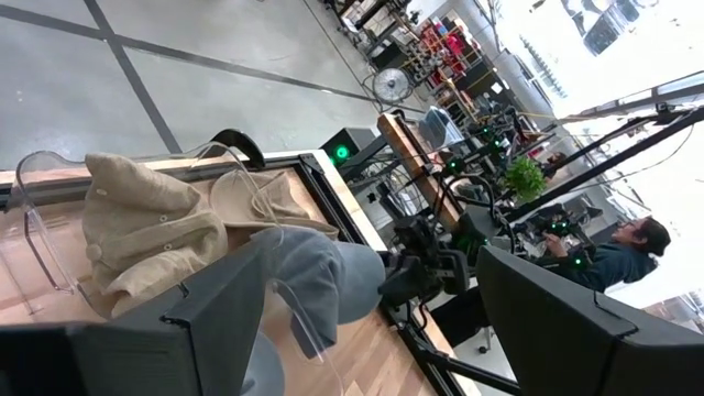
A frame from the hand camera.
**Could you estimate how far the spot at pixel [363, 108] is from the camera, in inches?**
184.3 in from the camera.

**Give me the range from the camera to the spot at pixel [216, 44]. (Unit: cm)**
Maybe 268.7 cm.

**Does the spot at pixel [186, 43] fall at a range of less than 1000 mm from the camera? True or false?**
false

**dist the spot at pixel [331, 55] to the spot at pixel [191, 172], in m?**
My estimate is 4.643 m.

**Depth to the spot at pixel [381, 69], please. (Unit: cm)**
Close to 509.0 cm.

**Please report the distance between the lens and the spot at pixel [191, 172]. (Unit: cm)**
Estimated at 55.1 cm.

